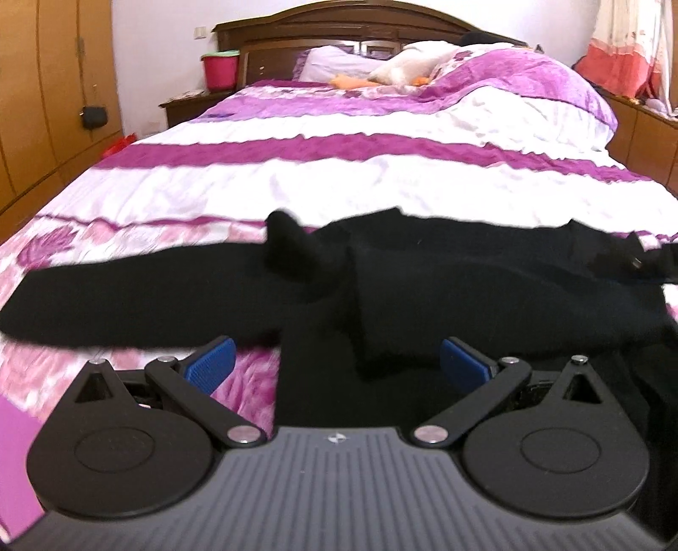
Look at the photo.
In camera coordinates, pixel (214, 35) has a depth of 166.2 cm.
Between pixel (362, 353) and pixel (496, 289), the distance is 12.3 cm.
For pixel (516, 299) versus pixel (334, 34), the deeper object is pixel (334, 34).
